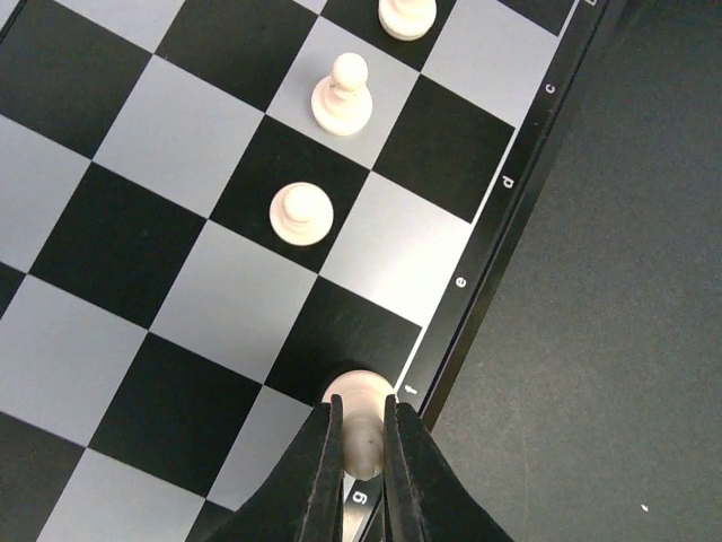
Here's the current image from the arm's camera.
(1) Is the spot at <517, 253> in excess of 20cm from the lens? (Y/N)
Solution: N.
